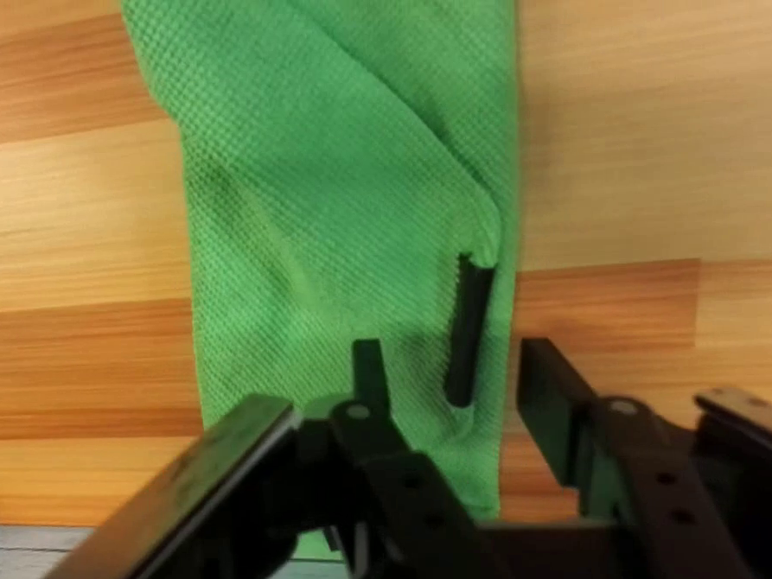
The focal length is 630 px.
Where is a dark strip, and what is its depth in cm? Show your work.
Pixel: (468, 332)
Edges: (459, 407), (476, 265)
Size in the image = √((476 − 459)² + (407 − 265)²) = 143 px
Actual size ≈ 4.6 cm
Depth = focal length × actual size ÷ size in the image = 630 × 4.6 ÷ 143 = 20.3 cm
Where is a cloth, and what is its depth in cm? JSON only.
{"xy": [313, 199], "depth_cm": 18.2}
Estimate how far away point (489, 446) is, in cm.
21.5
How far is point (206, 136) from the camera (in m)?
0.18
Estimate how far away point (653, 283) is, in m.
0.19
